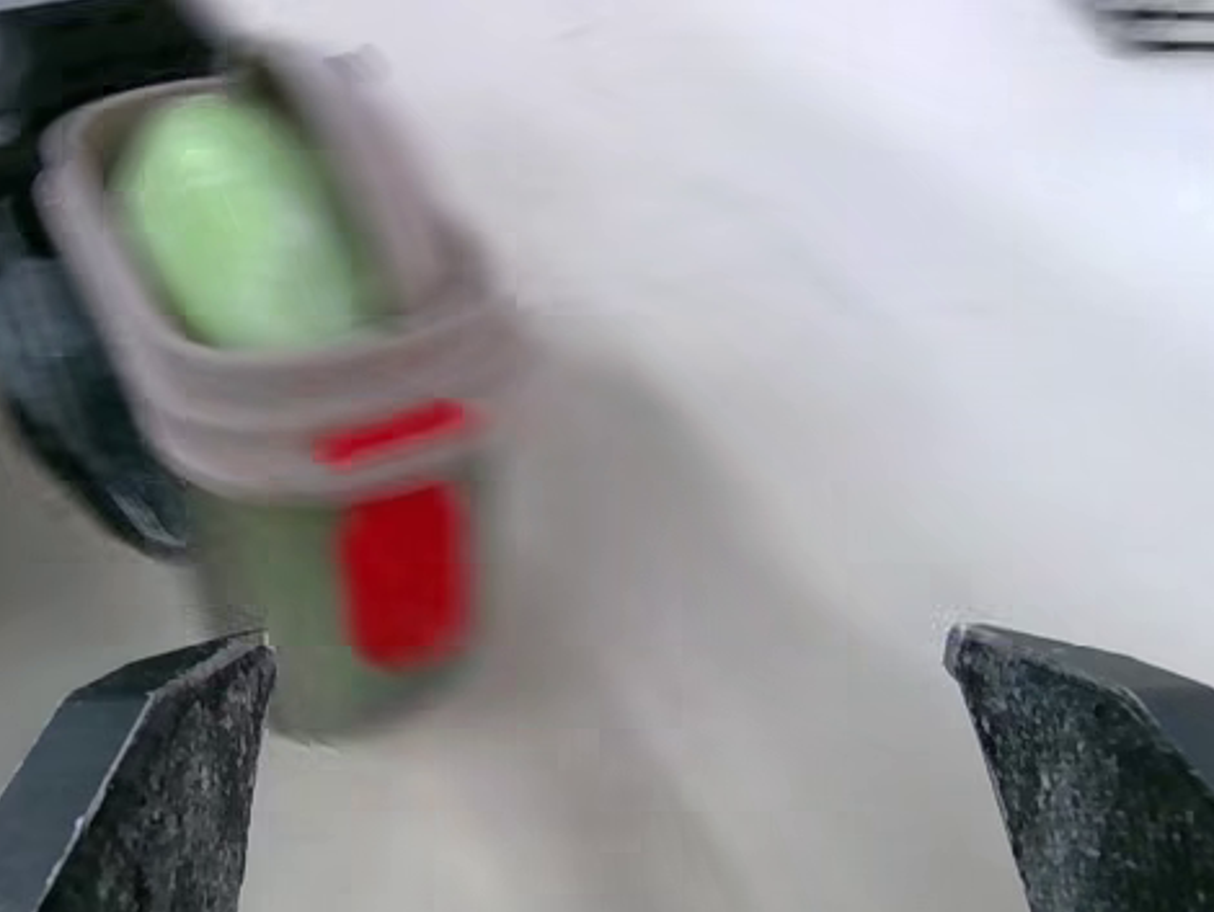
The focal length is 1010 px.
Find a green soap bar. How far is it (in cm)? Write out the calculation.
Pixel: (249, 254)
Edges: (141, 271), (330, 188)
Span in the image = √((330 − 141)² + (271 − 188)²) = 206 px
Real span ≈ 2.7 cm
Distance = focal length × real span ÷ span in the image = 1010 × 2.7 ÷ 206 = 13.2 cm
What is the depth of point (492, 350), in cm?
12.5
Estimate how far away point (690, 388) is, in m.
0.236
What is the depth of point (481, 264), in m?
0.126
